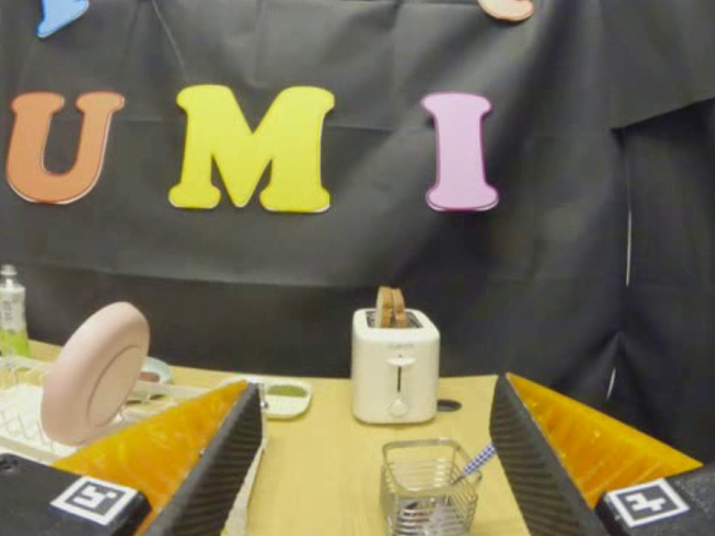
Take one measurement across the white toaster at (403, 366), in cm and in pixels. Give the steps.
Physical size ≈ 12.3 cm
Opposite edges: (351, 366), (438, 366)
Size in pixels = 438 - 351 = 87 px
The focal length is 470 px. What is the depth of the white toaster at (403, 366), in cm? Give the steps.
Depth = focal length * physical size / size in pixels = 470 * 12.3 / 87 = 66.4 cm
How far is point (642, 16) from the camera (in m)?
0.944
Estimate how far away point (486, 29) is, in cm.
110.6
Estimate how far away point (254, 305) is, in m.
0.931
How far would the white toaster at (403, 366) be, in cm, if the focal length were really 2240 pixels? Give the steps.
Depth = focal length * physical size / size in pixels = 2240 * 12.3 / 87 = 316.7 cm
